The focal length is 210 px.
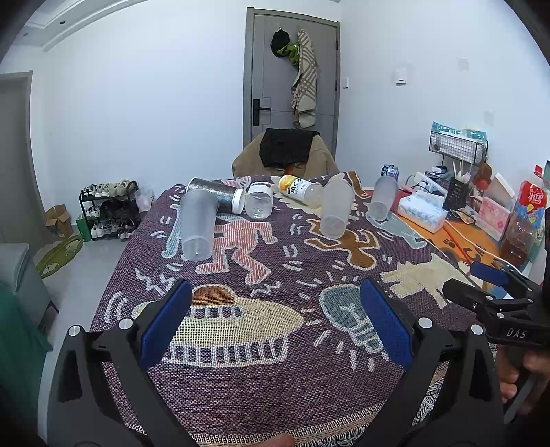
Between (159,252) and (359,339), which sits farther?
(159,252)

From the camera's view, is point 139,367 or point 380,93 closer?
point 139,367

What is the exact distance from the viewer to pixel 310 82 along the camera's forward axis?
1.50 m

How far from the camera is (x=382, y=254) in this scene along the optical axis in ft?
1.25

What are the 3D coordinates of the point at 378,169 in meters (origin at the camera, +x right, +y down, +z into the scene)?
(0.761, -0.374, 1.389)

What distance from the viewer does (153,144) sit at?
157.6cm

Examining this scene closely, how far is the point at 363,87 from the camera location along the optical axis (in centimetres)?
135.1

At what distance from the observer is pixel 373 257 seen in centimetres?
37.4

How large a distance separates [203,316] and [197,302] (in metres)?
0.03

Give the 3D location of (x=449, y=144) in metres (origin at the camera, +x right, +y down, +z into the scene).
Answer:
(0.742, -0.320, 0.623)

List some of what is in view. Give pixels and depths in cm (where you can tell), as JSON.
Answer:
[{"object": "woven cloth", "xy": [275, 395], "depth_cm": 16.2}, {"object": "yellow-capped bottle", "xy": [301, 190], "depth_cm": 56.2}, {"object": "dark tin", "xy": [217, 198]}, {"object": "clear jar", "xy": [260, 204]}]

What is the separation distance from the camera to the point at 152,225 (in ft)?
1.40

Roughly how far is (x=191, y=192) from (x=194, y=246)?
0.484 ft

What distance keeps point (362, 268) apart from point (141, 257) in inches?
15.73

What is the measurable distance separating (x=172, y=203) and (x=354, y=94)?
1704 millimetres

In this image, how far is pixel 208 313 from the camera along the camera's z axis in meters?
0.26

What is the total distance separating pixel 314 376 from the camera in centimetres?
18.2

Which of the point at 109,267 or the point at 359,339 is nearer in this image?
the point at 359,339
